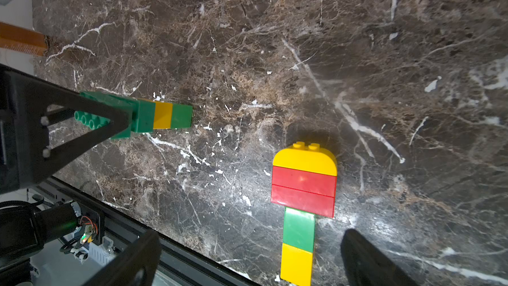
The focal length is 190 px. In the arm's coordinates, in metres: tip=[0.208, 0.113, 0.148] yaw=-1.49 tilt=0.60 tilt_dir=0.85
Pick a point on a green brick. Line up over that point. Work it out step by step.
Green brick: pixel (299, 221)
Going straight down, the gripper lands at: (298, 180)
Gap right in the picture: about 0.002 m
Gap up in the picture: about -0.039 m
Picture right, in the arm's axes = (cos(yaw), sin(yaw)) = (cos(-1.49), sin(-1.49)) = (0.081, -0.997)
Picture up, in the arm's axes = (-sin(yaw), cos(yaw)) = (0.997, 0.081)
Move = gap right * picture right + gap up * picture up = 0.002 * (0.081, -0.997) + (-0.039) * (0.997, 0.081) = (-0.039, -0.005) m
Target = tip + move = (0.208, 0.113) + (-0.039, -0.005) = (0.169, 0.108) m
Distance to move = sqrt((-0.039)^2 + (-0.005)^2) = 0.039 m
Lined up to begin with (within 0.02 m)? 0.039 >= 0.02, so no
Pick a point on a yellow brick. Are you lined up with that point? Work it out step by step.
Yellow brick: pixel (295, 272)
Going straight down, the gripper lands at: (298, 180)
Gap right in the picture: about -0.001 m
Gap up in the picture: about -0.092 m
Picture right, in the arm's axes = (cos(yaw), sin(yaw)) = (cos(-1.49), sin(-1.49)) = (0.081, -0.997)
Picture up, in the arm's axes = (-sin(yaw), cos(yaw)) = (0.997, 0.081)
Move = gap right * picture right + gap up * picture up = -0.001 * (0.081, -0.997) + (-0.092) * (0.997, 0.081) = (-0.092, -0.006) m
Target = tip + move = (0.208, 0.113) + (-0.092, -0.006) = (0.116, 0.107) m
Distance to move = sqrt((-0.092)^2 + (-0.006)^2) = 0.092 m
Lined up (within 0.02 m)? 0.092 >= 0.02, so no
